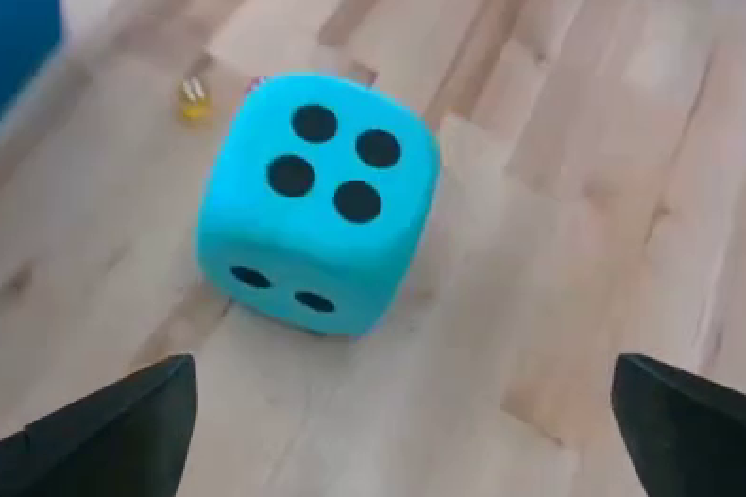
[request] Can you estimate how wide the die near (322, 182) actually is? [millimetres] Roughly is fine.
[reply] Roughly 77 mm
